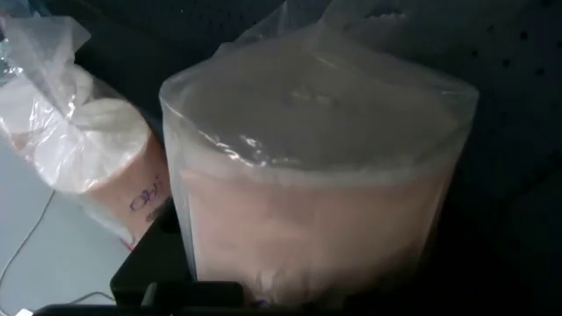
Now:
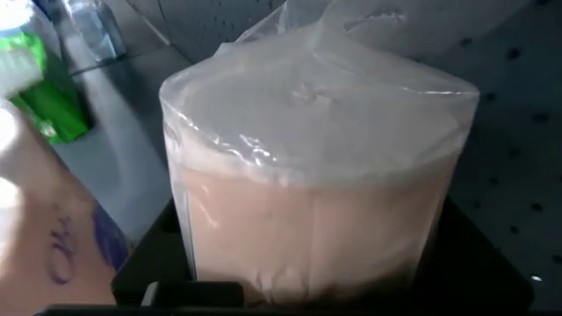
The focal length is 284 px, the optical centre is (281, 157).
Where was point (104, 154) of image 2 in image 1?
hidden
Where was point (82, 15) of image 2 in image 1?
out of view
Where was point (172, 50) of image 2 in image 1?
[110, 20]
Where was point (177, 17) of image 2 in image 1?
out of view
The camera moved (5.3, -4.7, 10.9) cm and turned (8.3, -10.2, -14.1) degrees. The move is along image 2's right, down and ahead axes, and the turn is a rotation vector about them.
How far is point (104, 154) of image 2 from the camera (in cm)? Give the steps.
In image 1: hidden, so can't triangulate
Estimated depth ≈ 45.2 cm
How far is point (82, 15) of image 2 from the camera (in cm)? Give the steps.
In image 1: out of view, so can't triangulate
Estimated depth ≈ 59.6 cm
